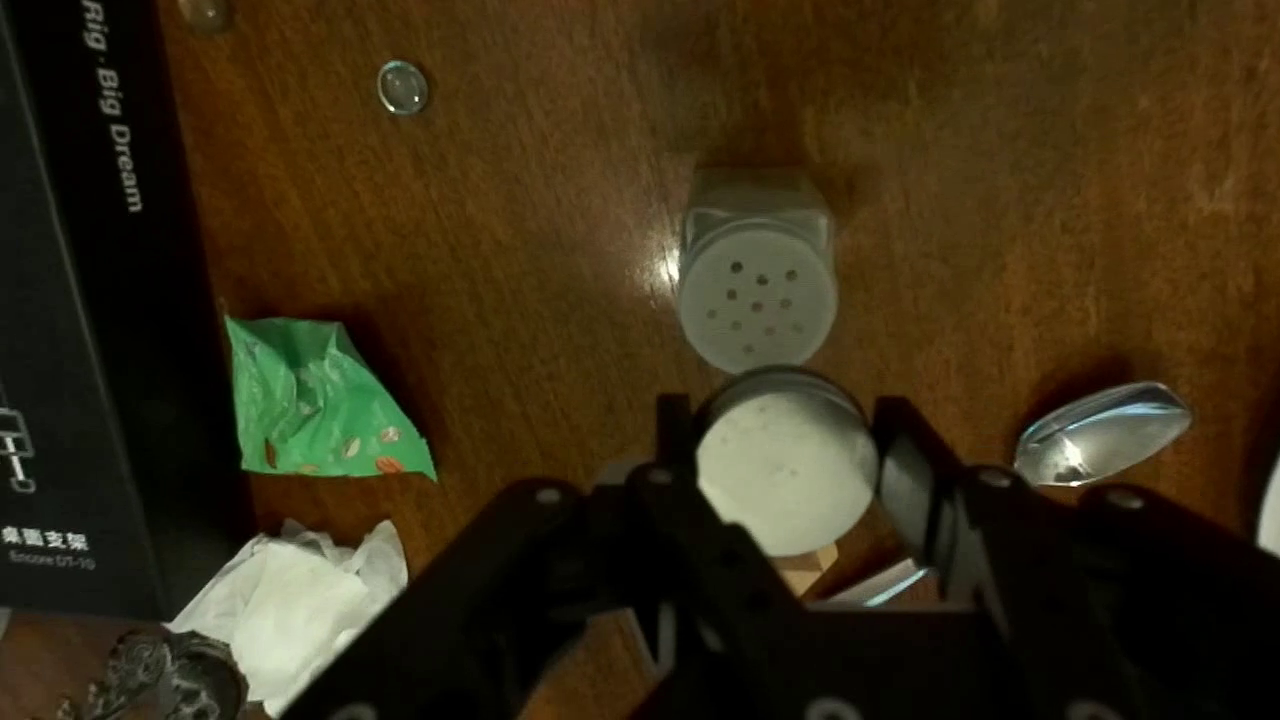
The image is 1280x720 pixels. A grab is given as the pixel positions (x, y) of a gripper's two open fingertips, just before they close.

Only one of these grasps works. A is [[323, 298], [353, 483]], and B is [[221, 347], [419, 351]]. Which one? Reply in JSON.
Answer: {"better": "A", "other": "blocked"}

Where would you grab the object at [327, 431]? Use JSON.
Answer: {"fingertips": [[323, 293], [328, 478]]}

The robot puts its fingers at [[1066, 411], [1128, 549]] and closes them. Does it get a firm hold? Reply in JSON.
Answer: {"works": false, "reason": "finger_hits_object"}

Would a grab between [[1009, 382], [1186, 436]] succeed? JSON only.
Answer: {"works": true}

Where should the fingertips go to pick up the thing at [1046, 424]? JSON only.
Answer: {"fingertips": [[1045, 351], [1128, 490]]}

